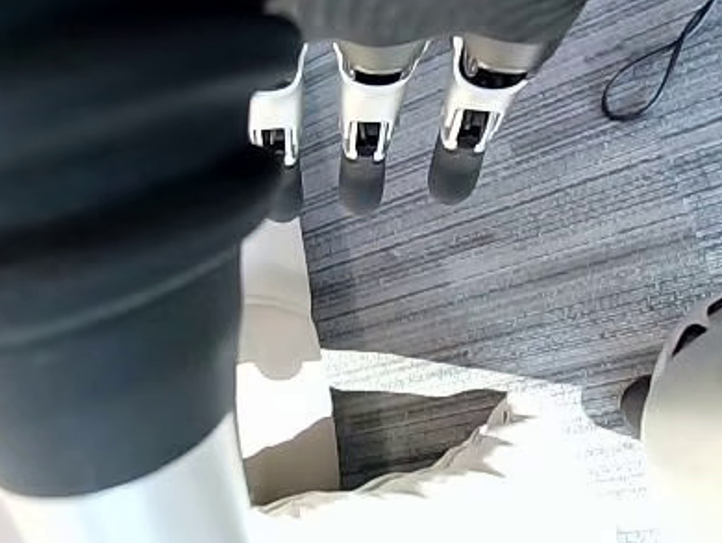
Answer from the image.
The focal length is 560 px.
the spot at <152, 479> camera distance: 2.5in
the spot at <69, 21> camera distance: 1.6in
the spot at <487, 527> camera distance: 16.0in
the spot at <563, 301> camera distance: 23.5in
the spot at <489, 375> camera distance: 24.1in
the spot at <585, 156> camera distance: 24.0in
